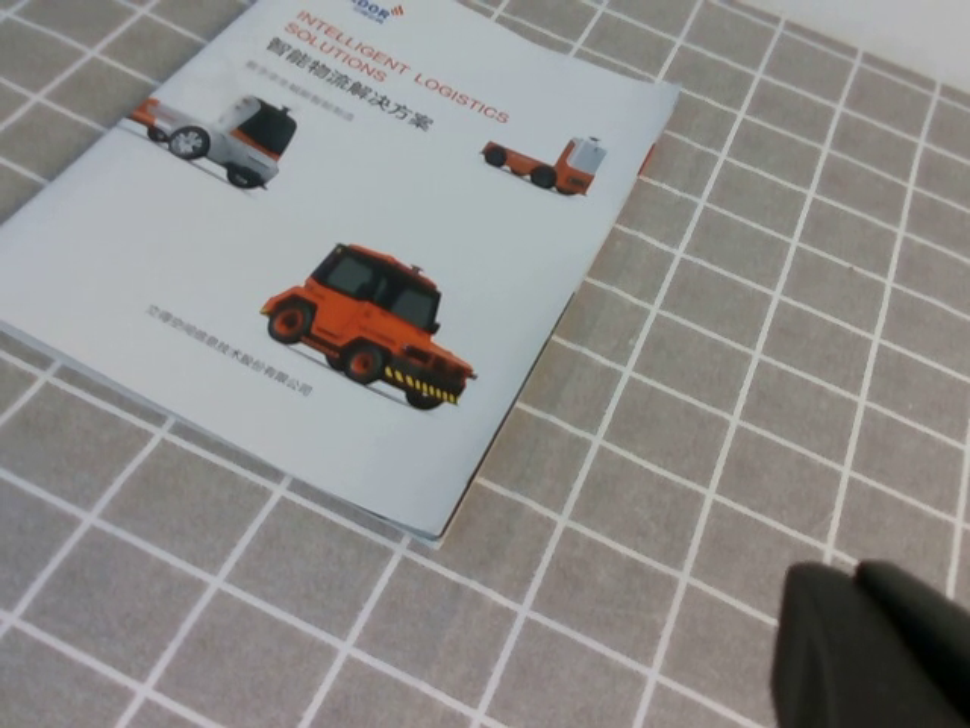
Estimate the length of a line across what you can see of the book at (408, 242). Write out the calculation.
True size: about 21.1 cm
Endpoints: (139, 104), (557, 319)
Size in the image = sqrt((557 - 139)^2 + (319 - 104)^2) = 470 px
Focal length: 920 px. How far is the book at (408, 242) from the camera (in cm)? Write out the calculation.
Depth = focal length * true size / size in the image = 920 * 21.1 / 470 = 41.3 cm
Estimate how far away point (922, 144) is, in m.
0.519
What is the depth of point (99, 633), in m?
0.290
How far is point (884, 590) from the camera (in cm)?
10.5
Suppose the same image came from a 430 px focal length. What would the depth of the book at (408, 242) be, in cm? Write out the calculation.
Depth = focal length * true size / size in the image = 430 * 21.1 / 470 = 19.3 cm
